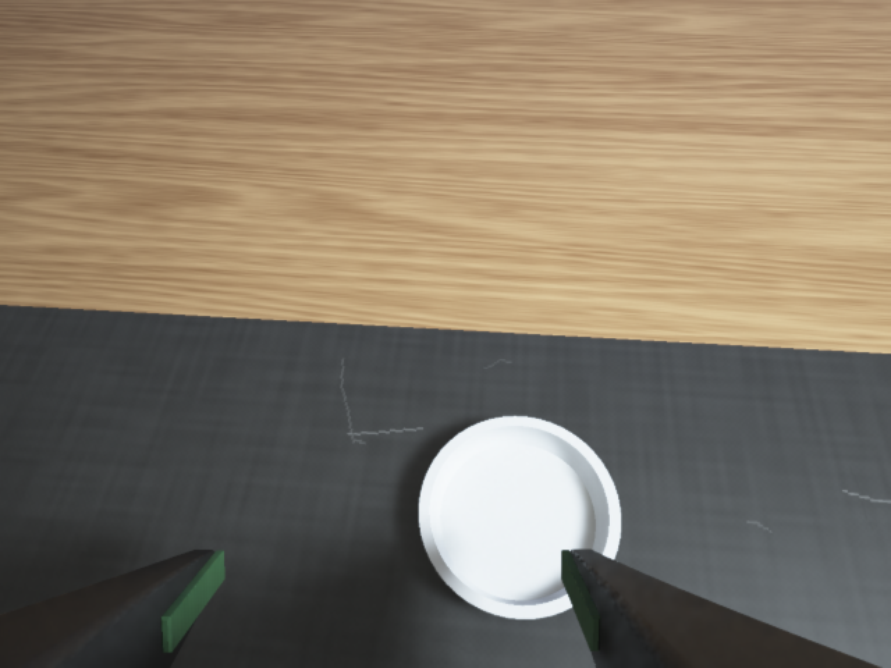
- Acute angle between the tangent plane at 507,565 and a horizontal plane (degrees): 0
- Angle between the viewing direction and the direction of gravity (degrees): 32
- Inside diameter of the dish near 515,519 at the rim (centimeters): 5.0
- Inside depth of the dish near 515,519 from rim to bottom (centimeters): 0.9
